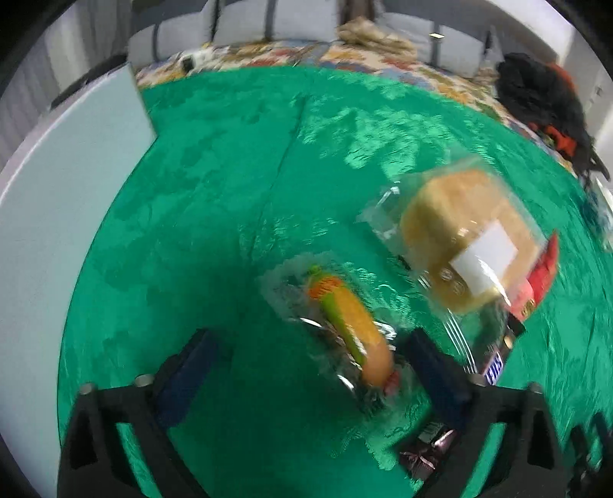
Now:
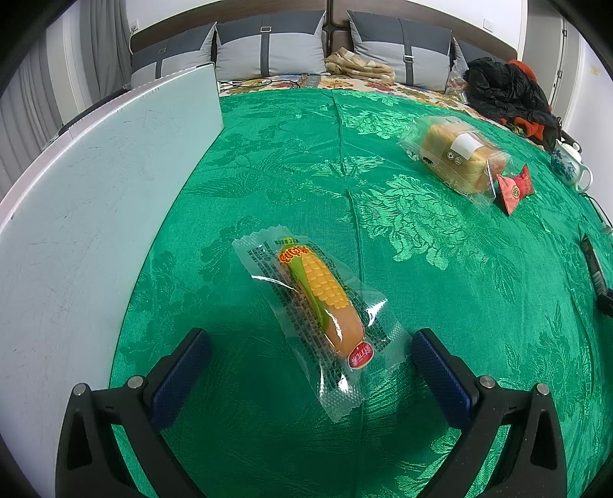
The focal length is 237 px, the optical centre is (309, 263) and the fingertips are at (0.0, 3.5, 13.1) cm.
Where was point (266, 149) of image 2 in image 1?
[174, 193]
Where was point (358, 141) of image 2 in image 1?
[307, 177]
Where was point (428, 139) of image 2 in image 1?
[418, 214]
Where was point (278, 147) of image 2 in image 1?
[190, 189]
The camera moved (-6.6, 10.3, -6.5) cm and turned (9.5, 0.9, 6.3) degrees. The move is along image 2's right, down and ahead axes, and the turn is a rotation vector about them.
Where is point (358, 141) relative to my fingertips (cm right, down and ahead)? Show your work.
Match in image 1: (307, 177)
Lens distortion: too large to triangulate
Estimated depth ≈ 23.7 cm
Right of the camera ≈ 5.6 cm
Down from the camera ≈ -13.7 cm
From the fingertips = (right, down, depth) - fingertips = (5.6, -13.7, 23.7) - (0.0, 3.5, 13.1) = (5.6, -17.2, 10.6) cm
Would the fingertips close on that exact spot? no
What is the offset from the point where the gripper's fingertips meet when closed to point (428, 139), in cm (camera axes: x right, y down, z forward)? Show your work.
Match in image 1: (418, 214)
Lens distortion: too large to triangulate
Estimated depth ≈ 18.1 cm
Right of the camera ≈ 11.4 cm
Down from the camera ≈ -11.7 cm
From the fingertips = (right, down, depth) - fingertips = (11.4, -11.7, 18.1) - (0.0, 3.5, 13.1) = (11.4, -15.2, 5.0) cm
Would the fingertips close on that exact spot? no
